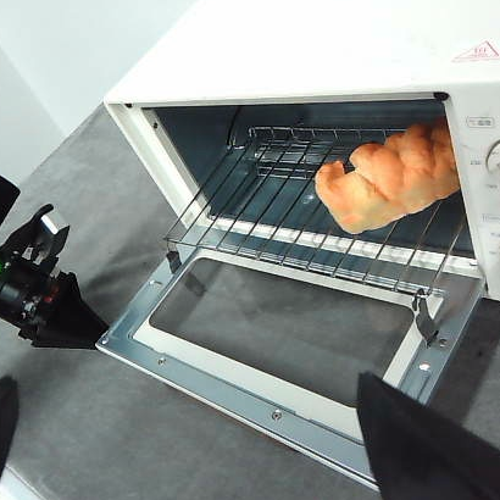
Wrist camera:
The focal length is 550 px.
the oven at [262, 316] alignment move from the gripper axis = 7.0 cm to the right, then 16.1 cm down
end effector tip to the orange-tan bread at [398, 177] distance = 28.7 cm
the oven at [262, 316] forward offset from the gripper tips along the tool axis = 35.1 cm
